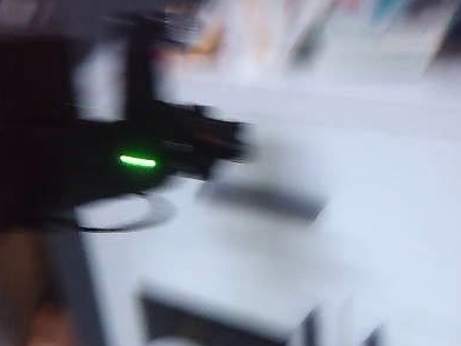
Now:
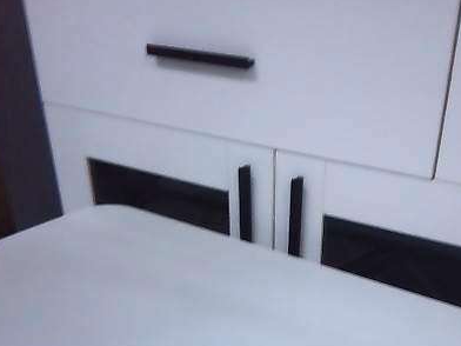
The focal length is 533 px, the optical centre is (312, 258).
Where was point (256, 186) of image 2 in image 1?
[322, 336]
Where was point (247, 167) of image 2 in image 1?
[313, 318]
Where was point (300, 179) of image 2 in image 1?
[374, 337]
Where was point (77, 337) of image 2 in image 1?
out of view
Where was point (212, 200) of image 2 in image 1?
[272, 344]
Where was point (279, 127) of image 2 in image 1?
[348, 282]
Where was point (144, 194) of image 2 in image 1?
[196, 330]
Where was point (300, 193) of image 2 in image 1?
out of view
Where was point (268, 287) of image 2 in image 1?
out of view
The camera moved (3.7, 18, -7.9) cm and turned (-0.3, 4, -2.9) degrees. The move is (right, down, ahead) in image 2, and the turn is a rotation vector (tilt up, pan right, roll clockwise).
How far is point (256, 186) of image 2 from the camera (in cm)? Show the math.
In image 1: (322, 336)
Lens distortion: small
Without the rotation = (322, 336) rotated by (0.3, -4, 2.9) degrees = (281, 333)
Disparity in y = 333 - 186 = 147 px
Pixels from centre = 333 - 258 = 75 px
Depth = (focal length * move down - pixels from centre * move ahead) / disparity = (533 * 18 - 75 * (-7.9)) / 147 = (9594 - (-592.5)) / 147 = 10186.5 / 147 = 69.3 cm
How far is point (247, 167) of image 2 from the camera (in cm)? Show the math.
In image 1: (313, 318)
Lens distortion: small
Without the rotation = (313, 318) rotated by (0.3, -4, 2.9) degrees = (273, 314)
Disparity in y = 314 - 167 = 147 px
Pixels from centre = 314 - 258 = 56 px
Depth = (focal length * move down - pixels from centre * move ahead) / disparity = (533 * 18 - 56 * (-7.9)) / 147 = (9594 - (-442.4)) / 147 = 10036.4 / 147 = 68.3 cm
